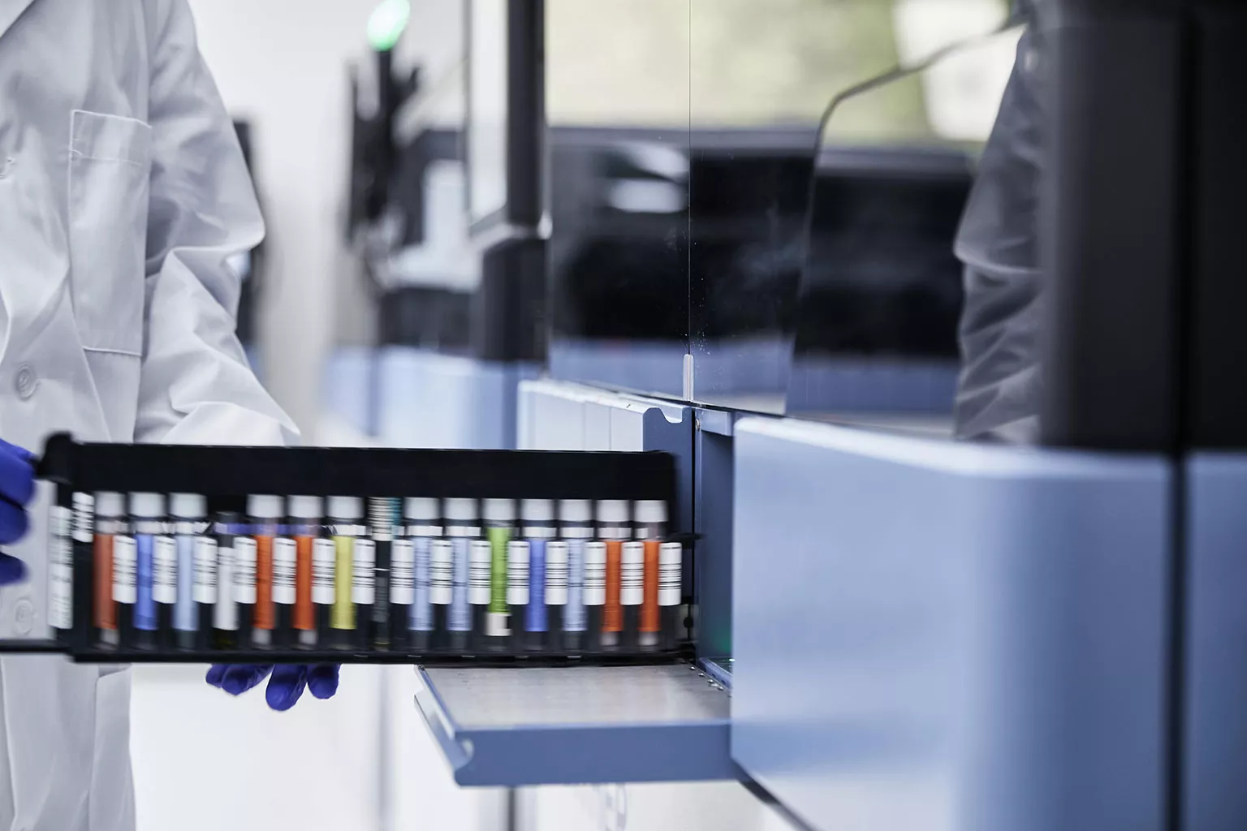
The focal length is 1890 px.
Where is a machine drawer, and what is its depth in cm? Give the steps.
Position in the image: (577, 724)
Edge pixels: (425, 719), (727, 729)
Apparent span = √((727 − 425)² + (729 − 719)²) = 302 px
Real span ≈ 18.3 cm
Depth = focal length × real span / apparent span = 1890 × 18.3 / 302 = 114.5 cm
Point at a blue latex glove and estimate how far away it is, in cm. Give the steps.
Position in the image: (278, 682)
Edge pixels: (207, 678), (337, 683)
Apparent span = √((337 − 207)² + (683 − 678)²) = 130 px
Real span ≈ 9.0 cm
Depth = focal length × real span / apparent span = 1890 × 9.0 / 130 = 130.8 cm
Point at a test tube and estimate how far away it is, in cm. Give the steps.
Position in the image: (575, 572)
Edge pixels: (574, 653), (576, 500)
Apparent span = √((576 − 574)² + (653 − 500)²) = 153 px
Real span ≈ 10.1 cm
Depth = focal length × real span / apparent span = 1890 × 10.1 / 153 = 124.8 cm
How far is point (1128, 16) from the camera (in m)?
0.892
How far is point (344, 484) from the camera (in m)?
1.223
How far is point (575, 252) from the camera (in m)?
1.843
